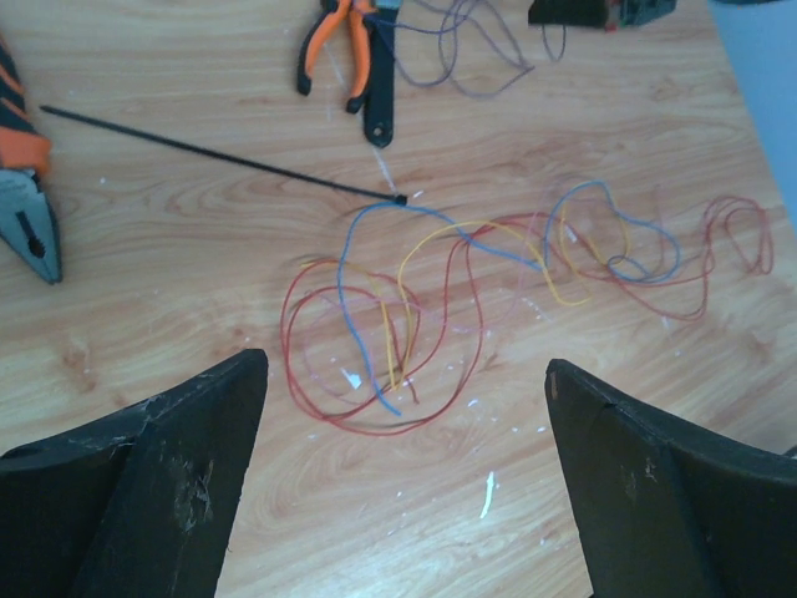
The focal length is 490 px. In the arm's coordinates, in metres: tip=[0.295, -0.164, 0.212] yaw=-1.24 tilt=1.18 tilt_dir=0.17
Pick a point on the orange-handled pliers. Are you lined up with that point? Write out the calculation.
Orange-handled pliers: at (319, 37)
Spot straight below the gripper: (295, 403)
Gap right in the picture: about -0.010 m (as if seen from straight overhead; perspective puts the point's pixel right of the landing spot)
Gap up in the picture: about 0.272 m
Picture right, in the arm's axes = (cos(yaw), sin(yaw)) = (cos(-1.24), sin(-1.24)) = (0.325, -0.946)
Picture up, in the arm's axes = (-sin(yaw), cos(yaw)) = (0.946, 0.325)
Move = gap right * picture right + gap up * picture up = -0.010 * (0.325, -0.946) + 0.272 * (0.946, 0.325) = (0.254, 0.098) m
Goal = tip + move = (0.295, -0.164) + (0.254, 0.098) = (0.549, -0.066) m
Distance to move = sqrt(0.254^2 + 0.098^2) = 0.272 m
Lined up (within 0.02 m)? 0.272 >= 0.02, so no
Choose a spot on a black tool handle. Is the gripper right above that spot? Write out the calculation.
Black tool handle: at (377, 121)
Spot straight below the gripper: (295, 403)
Gap right in the picture: about 0.044 m
Gap up in the picture: about 0.223 m
Picture right, in the arm's axes = (cos(yaw), sin(yaw)) = (cos(-1.24), sin(-1.24)) = (0.325, -0.946)
Picture up, in the arm's axes = (-sin(yaw), cos(yaw)) = (0.946, 0.325)
Move = gap right * picture right + gap up * picture up = 0.044 * (0.325, -0.946) + 0.223 * (0.946, 0.325) = (0.225, 0.031) m
Goal = tip + move = (0.295, -0.164) + (0.225, 0.031) = (0.520, -0.133) m
Distance to move = sqrt(0.225^2 + 0.031^2) = 0.227 m
Lined up (within 0.02 m)? 0.227 >= 0.02, so no
